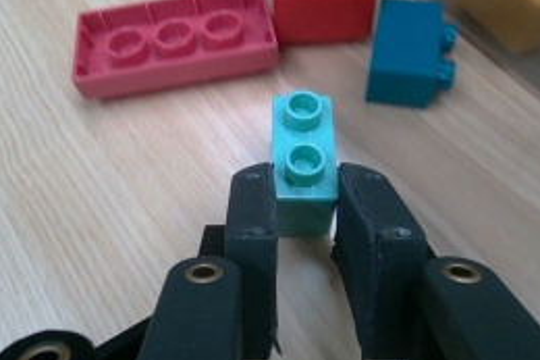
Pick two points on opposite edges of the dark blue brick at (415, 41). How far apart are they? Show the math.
Physical size ≈ 3.3 cm
Edges: (407, 107), (421, 1)
Size in the image = √((421 - 407)² + (107 - 1)²) = 107 px
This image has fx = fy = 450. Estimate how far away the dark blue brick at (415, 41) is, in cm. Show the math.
Depth = focal length × physical size / size in the image = 450 × 3.3 / 107 = 13.9 cm
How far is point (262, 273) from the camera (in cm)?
7.4
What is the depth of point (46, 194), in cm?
13.3
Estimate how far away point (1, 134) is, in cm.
14.6
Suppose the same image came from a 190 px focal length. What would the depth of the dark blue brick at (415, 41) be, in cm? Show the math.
Depth = focal length × physical size / size in the image = 190 × 3.3 / 107 = 5.9 cm
